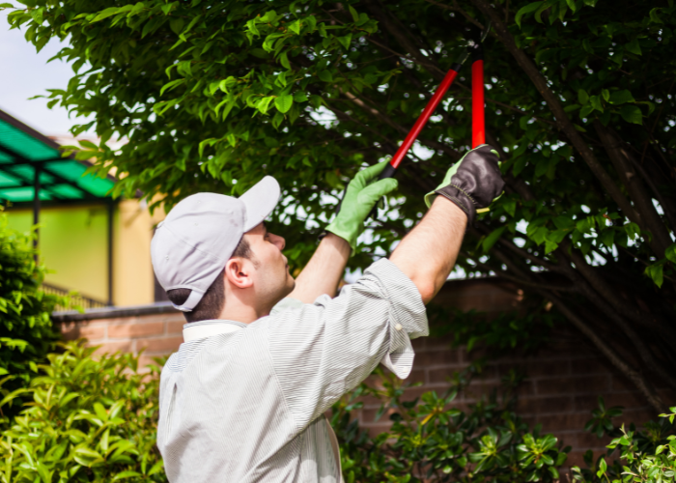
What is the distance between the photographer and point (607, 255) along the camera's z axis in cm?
290

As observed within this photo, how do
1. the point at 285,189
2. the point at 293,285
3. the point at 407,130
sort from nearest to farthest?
the point at 293,285
the point at 407,130
the point at 285,189

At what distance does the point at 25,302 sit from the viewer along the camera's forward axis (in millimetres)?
3844

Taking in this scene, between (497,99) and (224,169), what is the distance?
116 centimetres

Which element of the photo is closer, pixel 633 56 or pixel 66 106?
pixel 633 56

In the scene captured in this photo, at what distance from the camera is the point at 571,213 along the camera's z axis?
7.45ft

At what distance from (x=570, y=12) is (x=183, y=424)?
1.93 metres

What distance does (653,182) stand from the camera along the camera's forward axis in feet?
8.14

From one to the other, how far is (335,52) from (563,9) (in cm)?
85

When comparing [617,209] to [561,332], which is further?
[561,332]

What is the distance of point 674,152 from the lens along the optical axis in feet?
8.44

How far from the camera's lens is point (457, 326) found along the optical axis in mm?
3369

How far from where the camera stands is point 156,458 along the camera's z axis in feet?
10.6

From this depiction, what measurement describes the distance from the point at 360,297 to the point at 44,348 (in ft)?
10.6

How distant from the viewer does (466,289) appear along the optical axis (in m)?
3.55

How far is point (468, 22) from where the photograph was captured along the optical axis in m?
2.73

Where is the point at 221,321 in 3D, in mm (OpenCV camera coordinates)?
(-316, 216, 1687)

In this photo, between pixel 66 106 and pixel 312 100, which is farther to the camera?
pixel 66 106

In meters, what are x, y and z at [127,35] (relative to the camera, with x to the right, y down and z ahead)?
(-0.81, -0.80, 2.40)

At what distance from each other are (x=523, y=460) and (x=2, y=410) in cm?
290

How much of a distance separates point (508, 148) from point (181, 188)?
1556 mm

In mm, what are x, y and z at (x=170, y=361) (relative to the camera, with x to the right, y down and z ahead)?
(-468, 336, 1734)

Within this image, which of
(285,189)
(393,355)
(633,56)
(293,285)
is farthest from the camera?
(285,189)
